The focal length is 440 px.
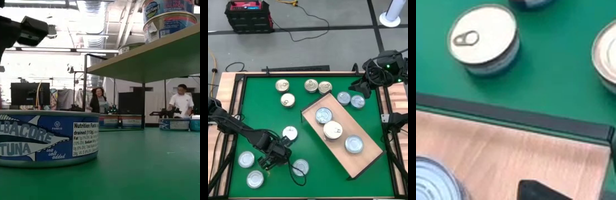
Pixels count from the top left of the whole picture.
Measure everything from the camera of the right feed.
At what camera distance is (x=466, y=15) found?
566 mm

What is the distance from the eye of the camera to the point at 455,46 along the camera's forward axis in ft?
1.795

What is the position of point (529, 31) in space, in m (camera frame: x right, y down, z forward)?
(0.014, -0.087, 0.584)

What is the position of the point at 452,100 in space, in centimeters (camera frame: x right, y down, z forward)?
(-5.0, 0.0, 34.3)

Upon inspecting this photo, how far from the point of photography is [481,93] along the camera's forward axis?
556 mm

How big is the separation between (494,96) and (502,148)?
20.1cm

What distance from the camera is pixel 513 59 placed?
0.564 metres

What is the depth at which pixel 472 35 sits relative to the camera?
54.7cm

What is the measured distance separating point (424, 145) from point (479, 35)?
0.213 meters

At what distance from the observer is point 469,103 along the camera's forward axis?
13.32 inches

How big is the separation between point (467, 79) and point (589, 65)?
14.7 cm

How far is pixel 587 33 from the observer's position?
1.839 ft

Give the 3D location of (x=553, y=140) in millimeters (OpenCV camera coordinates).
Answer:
(26, 31, 347)

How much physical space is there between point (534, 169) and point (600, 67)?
0.605 feet

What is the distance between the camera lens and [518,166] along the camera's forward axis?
0.343m

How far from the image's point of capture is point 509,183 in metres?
0.339
